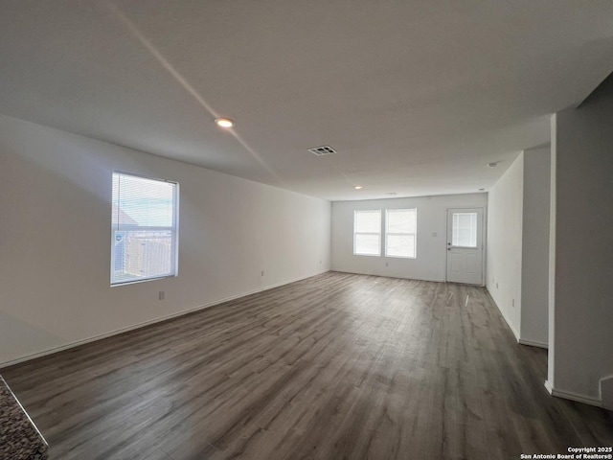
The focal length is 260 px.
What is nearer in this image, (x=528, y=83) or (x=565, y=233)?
(x=528, y=83)

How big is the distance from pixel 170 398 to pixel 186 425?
15.2 inches

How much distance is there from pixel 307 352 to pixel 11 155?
3607mm

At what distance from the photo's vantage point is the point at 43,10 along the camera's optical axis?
51.3 inches

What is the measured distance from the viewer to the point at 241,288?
5336mm

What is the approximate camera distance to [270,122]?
252 centimetres

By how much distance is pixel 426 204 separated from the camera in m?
7.29

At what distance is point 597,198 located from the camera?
2162 mm

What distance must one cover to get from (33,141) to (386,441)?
4151mm

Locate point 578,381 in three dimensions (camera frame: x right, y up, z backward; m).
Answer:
(2.27, -1.27, -2.18)

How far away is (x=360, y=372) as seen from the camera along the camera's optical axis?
2.55 meters

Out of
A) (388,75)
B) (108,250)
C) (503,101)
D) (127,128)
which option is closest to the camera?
(388,75)

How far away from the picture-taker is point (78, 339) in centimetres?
299

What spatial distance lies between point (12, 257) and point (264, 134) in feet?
9.10

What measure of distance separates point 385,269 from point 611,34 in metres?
6.89

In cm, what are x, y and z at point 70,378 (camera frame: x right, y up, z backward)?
(-213, -134, -236)

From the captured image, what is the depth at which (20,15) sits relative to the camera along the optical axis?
4.38 ft

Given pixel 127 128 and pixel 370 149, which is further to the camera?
pixel 370 149

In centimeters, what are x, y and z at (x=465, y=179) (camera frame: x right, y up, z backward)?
(306, 97, -505)

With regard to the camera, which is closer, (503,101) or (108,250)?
(503,101)

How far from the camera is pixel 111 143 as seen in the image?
10.7ft

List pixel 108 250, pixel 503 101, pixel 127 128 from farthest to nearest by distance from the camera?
pixel 108 250, pixel 127 128, pixel 503 101

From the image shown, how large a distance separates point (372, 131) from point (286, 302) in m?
3.47
